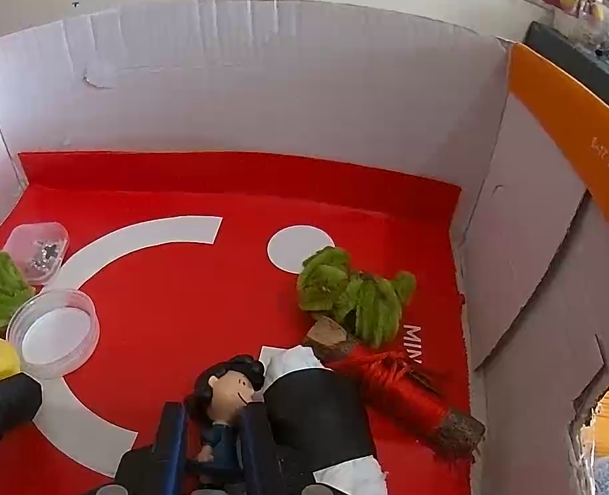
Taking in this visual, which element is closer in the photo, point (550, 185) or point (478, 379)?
point (550, 185)

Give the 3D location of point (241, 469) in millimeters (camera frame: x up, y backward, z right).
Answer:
(-62, -102, -16)

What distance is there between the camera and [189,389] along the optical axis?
5.45 inches

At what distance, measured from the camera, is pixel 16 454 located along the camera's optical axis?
106 millimetres

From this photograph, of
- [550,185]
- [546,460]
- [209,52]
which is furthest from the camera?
[209,52]

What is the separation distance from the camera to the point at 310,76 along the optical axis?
17.8 cm

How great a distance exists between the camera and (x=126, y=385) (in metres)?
0.14

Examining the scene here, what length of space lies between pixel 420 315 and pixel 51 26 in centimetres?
22.7

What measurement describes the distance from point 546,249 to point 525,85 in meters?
0.07

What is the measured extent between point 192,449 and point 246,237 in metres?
0.11

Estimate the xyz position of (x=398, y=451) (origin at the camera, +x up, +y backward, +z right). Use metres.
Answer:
(-0.067, -0.126, 0.035)

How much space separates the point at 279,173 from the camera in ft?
0.69

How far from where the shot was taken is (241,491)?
9.9cm

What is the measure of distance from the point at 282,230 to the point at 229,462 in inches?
4.85

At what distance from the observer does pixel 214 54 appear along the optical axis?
0.578 ft

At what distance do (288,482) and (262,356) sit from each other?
0.07 m

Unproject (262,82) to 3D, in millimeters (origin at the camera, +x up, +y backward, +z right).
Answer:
(78, -183, -16)

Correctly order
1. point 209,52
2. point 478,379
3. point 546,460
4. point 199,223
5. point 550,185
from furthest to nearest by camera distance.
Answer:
point 199,223 → point 209,52 → point 478,379 → point 550,185 → point 546,460

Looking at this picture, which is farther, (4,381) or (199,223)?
(199,223)

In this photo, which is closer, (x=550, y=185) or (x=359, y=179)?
(x=550, y=185)

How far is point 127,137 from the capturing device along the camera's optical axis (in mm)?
204

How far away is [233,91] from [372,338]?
128 millimetres

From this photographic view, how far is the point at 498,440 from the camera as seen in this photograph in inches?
4.88
